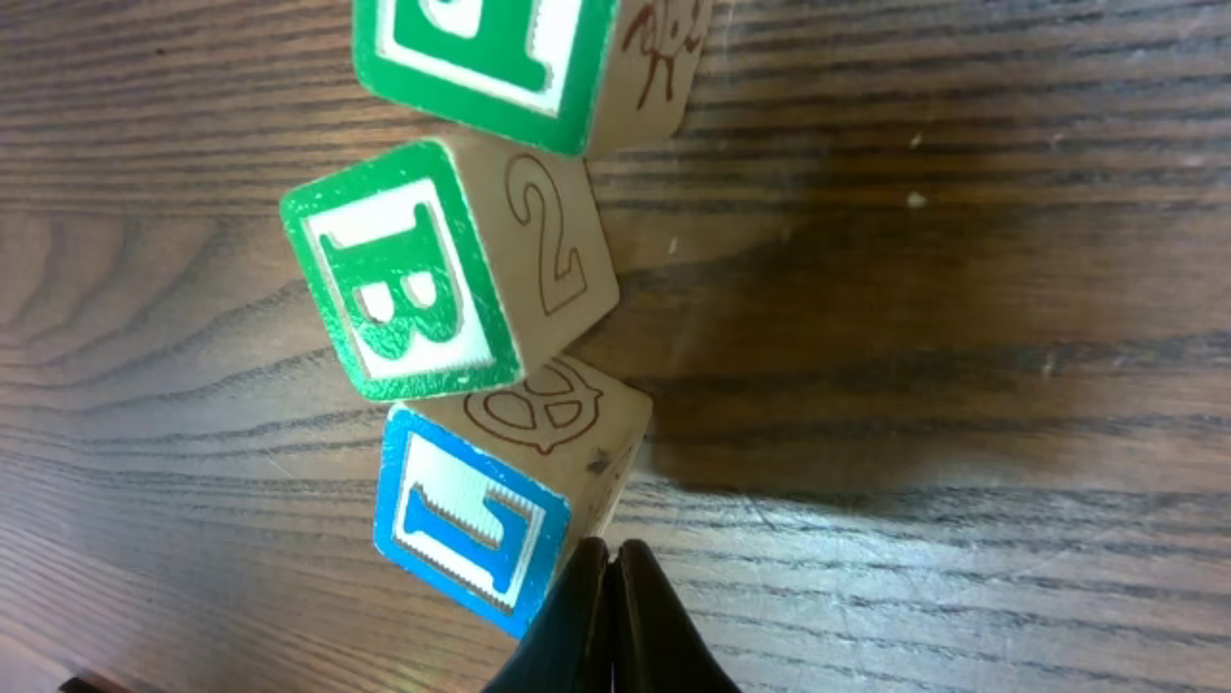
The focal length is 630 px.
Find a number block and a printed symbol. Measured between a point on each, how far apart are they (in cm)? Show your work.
Number block: pixel (558, 74), depth ≈ 6.0 cm
Printed symbol: pixel (535, 414), depth ≈ 9.3 cm
Difference in the image plane ≈ 3.7 cm
Depth difference = 9.3 − 6.0 = 3.3 cm
Distance = √(difference in the image plane² + depth difference²) = √(3.7² + 3.3²) = 5.0 cm
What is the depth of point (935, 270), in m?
0.08
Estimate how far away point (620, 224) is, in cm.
9.5
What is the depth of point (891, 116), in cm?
7.6
